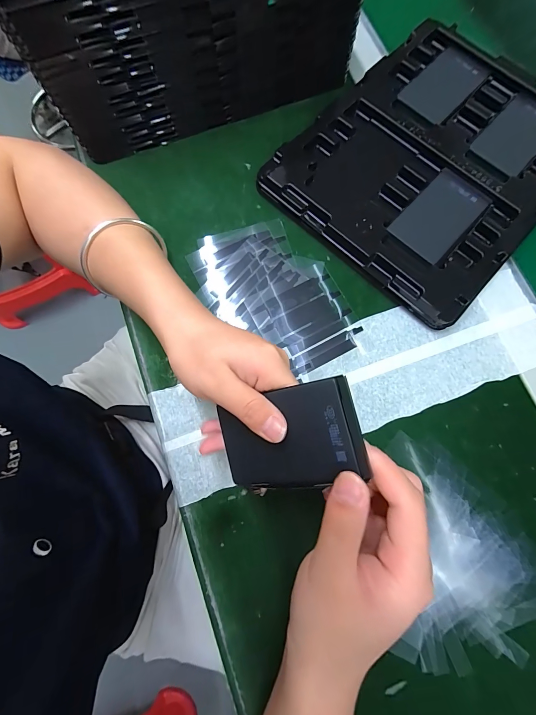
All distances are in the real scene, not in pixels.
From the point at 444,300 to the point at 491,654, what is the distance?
0.257 metres

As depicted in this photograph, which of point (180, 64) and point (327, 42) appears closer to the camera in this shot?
point (180, 64)

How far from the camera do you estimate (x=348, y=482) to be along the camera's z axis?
152 millimetres

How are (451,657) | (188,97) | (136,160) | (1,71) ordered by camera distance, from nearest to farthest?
(451,657), (188,97), (136,160), (1,71)

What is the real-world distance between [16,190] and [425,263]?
12.78 inches

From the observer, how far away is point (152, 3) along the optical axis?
0.213 m

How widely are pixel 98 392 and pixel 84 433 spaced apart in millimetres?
176

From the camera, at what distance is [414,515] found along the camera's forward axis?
0.151 meters

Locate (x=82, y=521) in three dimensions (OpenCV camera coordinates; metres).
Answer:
(-0.150, 0.133, 0.257)

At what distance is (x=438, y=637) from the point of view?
0.745ft

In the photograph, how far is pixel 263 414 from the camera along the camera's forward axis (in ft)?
0.585

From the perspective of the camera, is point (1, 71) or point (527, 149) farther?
point (1, 71)

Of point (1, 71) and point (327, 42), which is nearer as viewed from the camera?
point (327, 42)

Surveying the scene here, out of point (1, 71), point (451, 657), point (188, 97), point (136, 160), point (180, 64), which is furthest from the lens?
point (1, 71)

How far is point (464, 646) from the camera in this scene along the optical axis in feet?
0.744

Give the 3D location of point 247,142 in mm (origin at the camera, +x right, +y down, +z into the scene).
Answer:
(-21, -221, 318)

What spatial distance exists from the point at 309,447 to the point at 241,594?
14.2 cm

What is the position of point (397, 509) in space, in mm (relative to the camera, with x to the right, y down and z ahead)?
(63, 73, 154)

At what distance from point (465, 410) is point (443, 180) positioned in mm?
211

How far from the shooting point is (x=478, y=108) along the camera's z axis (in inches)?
12.12

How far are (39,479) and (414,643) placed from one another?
29.2 cm

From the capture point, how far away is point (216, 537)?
24.2 cm

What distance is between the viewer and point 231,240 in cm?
29.3
